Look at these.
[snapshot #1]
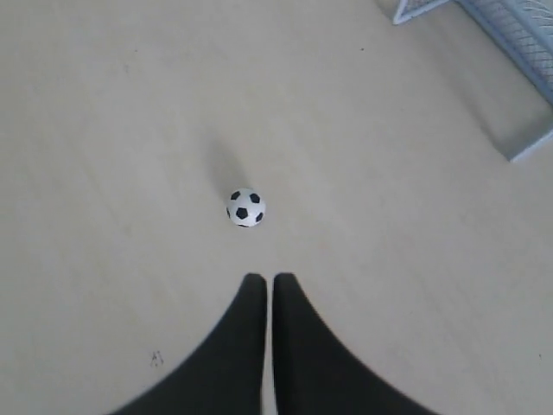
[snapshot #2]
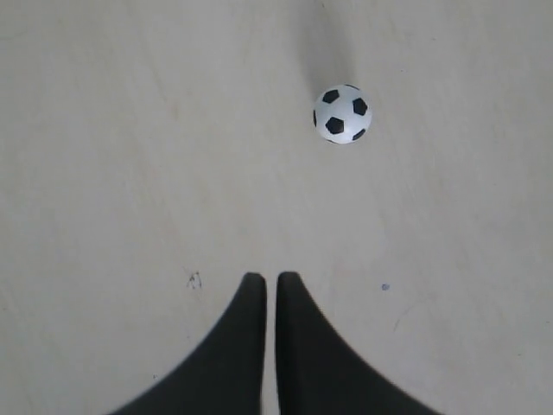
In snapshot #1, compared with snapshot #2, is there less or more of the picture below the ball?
less
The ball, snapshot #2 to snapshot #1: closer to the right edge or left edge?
left edge
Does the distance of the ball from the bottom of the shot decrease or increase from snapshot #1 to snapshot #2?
increase
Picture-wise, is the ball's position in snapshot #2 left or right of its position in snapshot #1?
right
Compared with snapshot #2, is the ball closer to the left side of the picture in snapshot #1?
yes
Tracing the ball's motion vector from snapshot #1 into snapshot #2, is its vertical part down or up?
up
